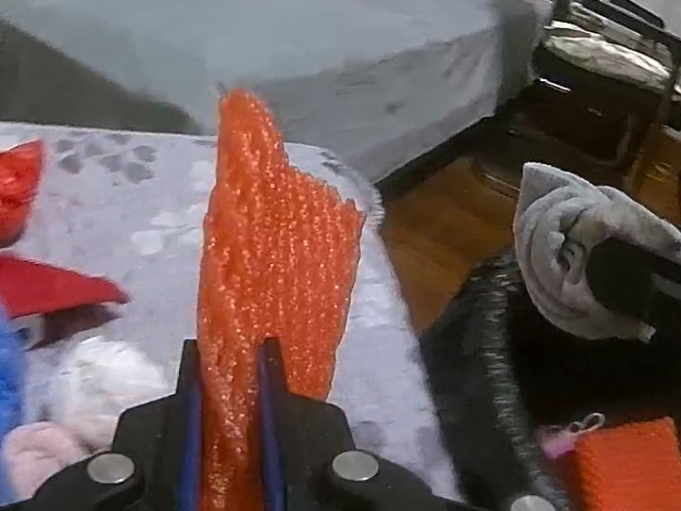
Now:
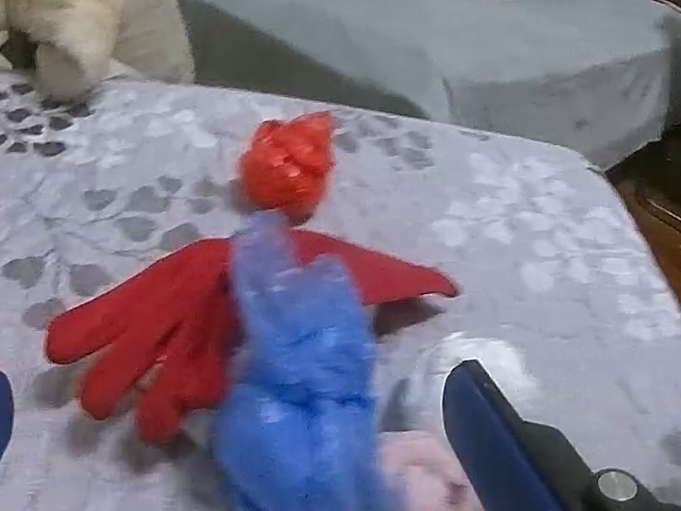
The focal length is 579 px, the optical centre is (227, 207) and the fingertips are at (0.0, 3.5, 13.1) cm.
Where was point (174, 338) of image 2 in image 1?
out of view
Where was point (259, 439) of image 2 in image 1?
out of view
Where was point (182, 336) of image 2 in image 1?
out of view
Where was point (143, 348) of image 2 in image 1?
out of view
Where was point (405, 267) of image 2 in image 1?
[77, 279]
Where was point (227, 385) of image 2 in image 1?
out of view
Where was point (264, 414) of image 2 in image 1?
out of view
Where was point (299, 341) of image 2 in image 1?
out of view
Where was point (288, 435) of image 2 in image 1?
out of view
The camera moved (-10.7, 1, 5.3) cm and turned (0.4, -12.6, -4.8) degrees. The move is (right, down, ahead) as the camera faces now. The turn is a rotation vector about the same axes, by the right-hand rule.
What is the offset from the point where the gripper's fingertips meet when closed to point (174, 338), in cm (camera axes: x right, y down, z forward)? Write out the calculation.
Match in image 1: out of view, so can't triangulate
Estimated depth: about 19.9 cm
Right of the camera = (x - centre x) * depth / focal length = (174 - 227) * 19.9 / 579 = -1.8 cm
Down from the camera = (y - centre y) * depth / focal length = (338 - 207) * 19.9 / 579 = 4.5 cm
From the fingertips = (right, down, depth) - fingertips = (-1.8, 4.5, 19.9) - (0.0, 3.5, 13.1) = (-1.8, 1.0, 6.8) cm
Between the fingers? no
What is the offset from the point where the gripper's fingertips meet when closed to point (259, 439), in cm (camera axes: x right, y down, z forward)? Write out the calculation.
Match in image 1: out of view, so can't triangulate
Estimated depth: about 17.4 cm
Right of the camera: about 1.0 cm
Down from the camera: about 7.4 cm
From the fingertips = (right, down, depth) - fingertips = (1.0, 7.4, 17.4) - (0.0, 3.5, 13.1) = (1.0, 3.9, 4.3) cm
Between the fingers? no
